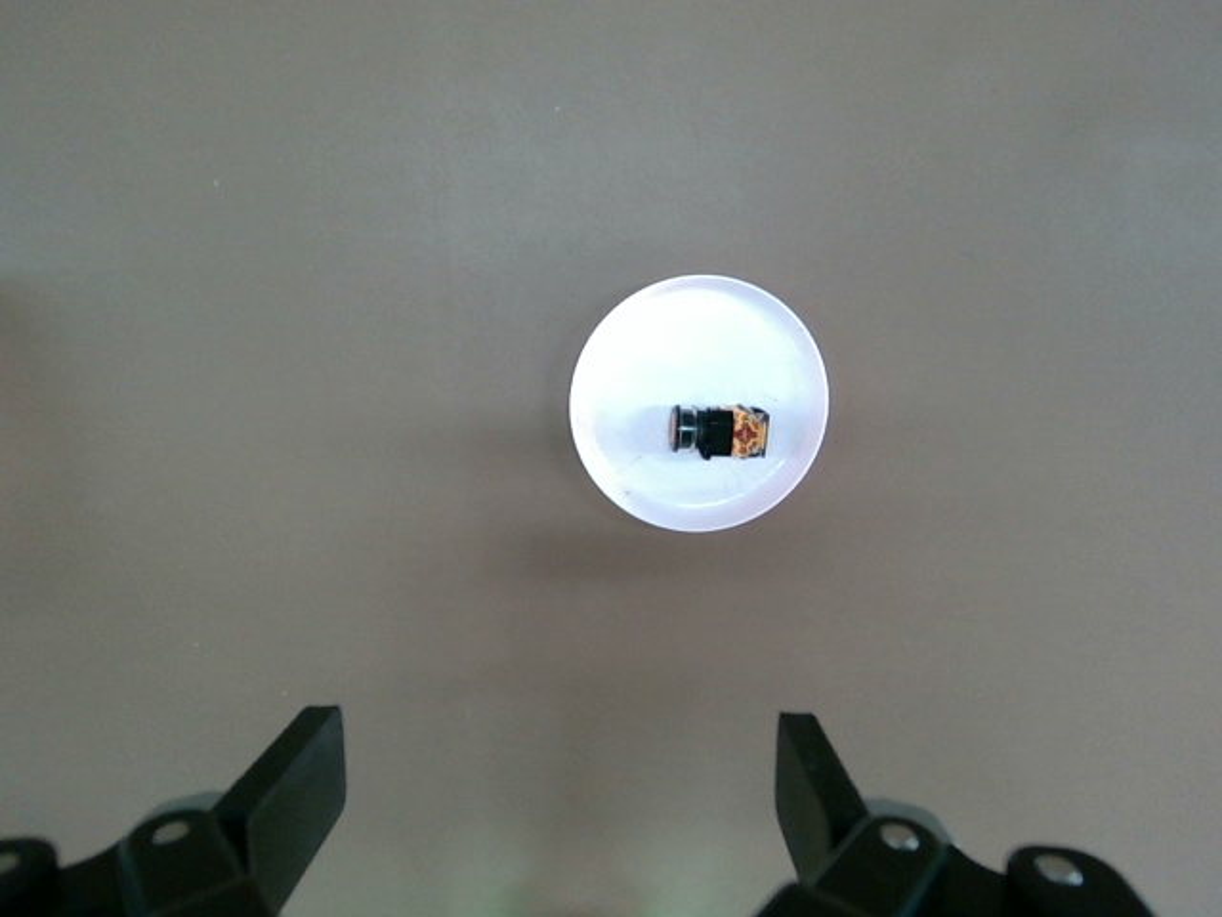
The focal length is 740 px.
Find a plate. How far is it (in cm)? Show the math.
Pixel: (701, 339)
Edges: (607, 495), (791, 311)
Size in pixels = √((791 − 607)² + (495 − 311)²) = 260 px
Physical size ≈ 18.4 cm
Depth = focal length × physical size / size in pixels = 740 × 18.4 / 260 = 52.4 cm
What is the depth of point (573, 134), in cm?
50.3
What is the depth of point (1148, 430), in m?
0.552
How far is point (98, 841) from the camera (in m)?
0.612
